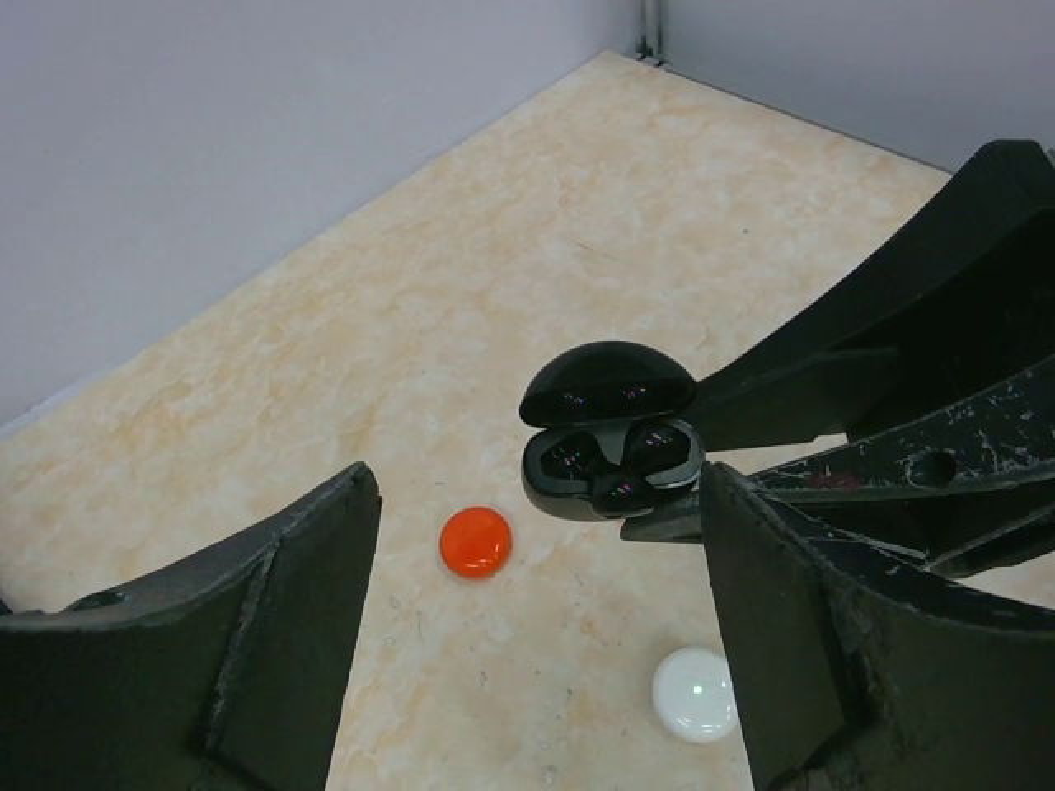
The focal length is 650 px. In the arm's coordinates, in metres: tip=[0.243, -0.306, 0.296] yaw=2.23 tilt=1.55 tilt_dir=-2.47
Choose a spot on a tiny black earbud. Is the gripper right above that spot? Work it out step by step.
Tiny black earbud: at (656, 445)
Going straight down, the gripper lands at: (625, 733)
Error right in the picture ≈ 0.028 m
Error up in the picture ≈ 0.015 m
Picture right, in the arm's axes = (cos(yaw), sin(yaw)) = (cos(2.23), sin(2.23)) = (-0.612, 0.790)
Picture up, in the arm's axes = (-sin(yaw), cos(yaw)) = (-0.790, -0.612)
Move = error right × picture right + error up × picture up = 0.028 × (-0.612, 0.790) + 0.015 × (-0.790, -0.612) = (-0.029, 0.013) m
New position = tip + move = (0.243, -0.306) + (-0.029, 0.013) = (0.214, -0.293) m
Distance to move = √((-0.029)² + 0.013²) = 0.032 m
Lined up (within 0.02 m)? 0.032 ≥ 0.02, so no
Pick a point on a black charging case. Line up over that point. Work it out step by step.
Black charging case: at (610, 396)
Going straight down, the gripper lands at: (625, 733)
Error right in the picture ≈ 0.018 m (as if seen from straight overhead; perspective puts the point's pixel left of the landing spot)
Error up in the picture ≈ 0.024 m
Picture right, in the arm's axes = (cos(yaw), sin(yaw)) = (cos(2.23), sin(2.23)) = (-0.612, 0.790)
Picture up, in the arm's axes = (-sin(yaw), cos(yaw)) = (-0.790, -0.612)
Move = error right × picture right + error up × picture up = 0.018 × (-0.612, 0.790) + 0.024 × (-0.790, -0.612) = (-0.030, 0.000) m
New position = tip + move = (0.243, -0.306) + (-0.030, 0.000) = (0.213, -0.306) m
Distance to move = √((-0.030)² + 0.000²) = 0.030 m
Lined up before the move (within 0.02 m)? 0.030 ≥ 0.02, so no
